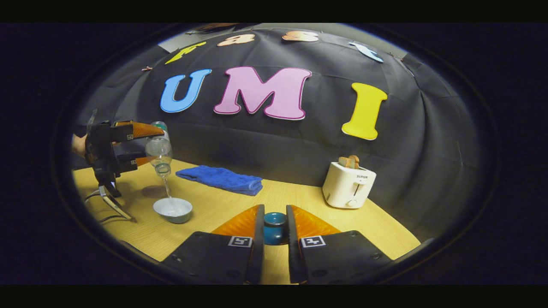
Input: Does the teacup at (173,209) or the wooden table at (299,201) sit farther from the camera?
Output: the wooden table
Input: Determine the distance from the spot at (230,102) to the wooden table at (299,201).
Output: about 53.5 centimeters
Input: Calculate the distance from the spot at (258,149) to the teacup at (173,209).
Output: about 42.1 centimeters
